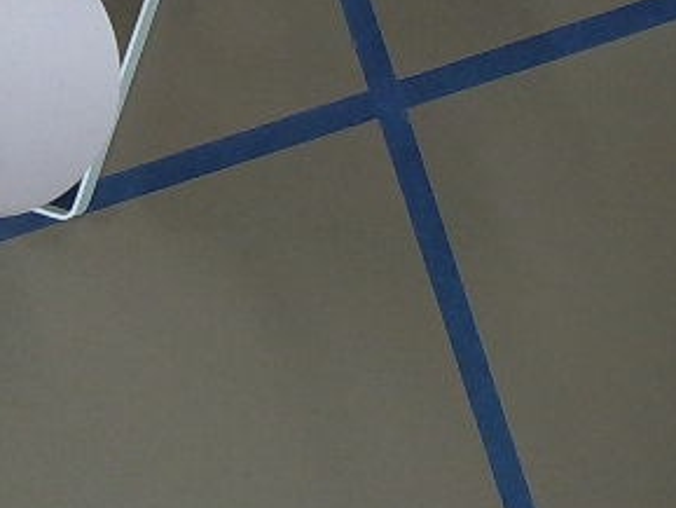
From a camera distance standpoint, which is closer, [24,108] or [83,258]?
[24,108]

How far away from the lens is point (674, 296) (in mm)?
365

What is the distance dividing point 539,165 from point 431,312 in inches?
2.42

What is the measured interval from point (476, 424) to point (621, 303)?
0.064m

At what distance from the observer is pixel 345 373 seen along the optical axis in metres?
0.373

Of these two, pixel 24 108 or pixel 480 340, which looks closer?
pixel 24 108

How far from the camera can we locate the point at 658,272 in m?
0.364

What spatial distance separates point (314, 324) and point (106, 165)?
3.47 inches

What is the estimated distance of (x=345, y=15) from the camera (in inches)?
14.12

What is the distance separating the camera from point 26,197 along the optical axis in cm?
26.3

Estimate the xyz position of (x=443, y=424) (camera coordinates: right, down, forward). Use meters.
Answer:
(0.036, 0.057, 0.373)

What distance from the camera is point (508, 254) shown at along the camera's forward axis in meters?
0.366

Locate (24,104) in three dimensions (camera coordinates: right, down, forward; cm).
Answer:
(-6.9, -3.3, 23.9)

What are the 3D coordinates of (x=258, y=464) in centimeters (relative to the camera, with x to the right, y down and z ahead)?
(-2.7, 7.1, 37.7)

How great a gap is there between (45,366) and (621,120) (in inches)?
8.29

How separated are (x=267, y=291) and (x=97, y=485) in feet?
0.288

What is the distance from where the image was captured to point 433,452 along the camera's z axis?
1.229 ft

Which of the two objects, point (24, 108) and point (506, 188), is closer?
point (24, 108)

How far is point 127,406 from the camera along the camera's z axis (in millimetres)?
377

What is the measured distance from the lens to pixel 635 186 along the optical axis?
0.361 m

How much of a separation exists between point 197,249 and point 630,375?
0.497 feet
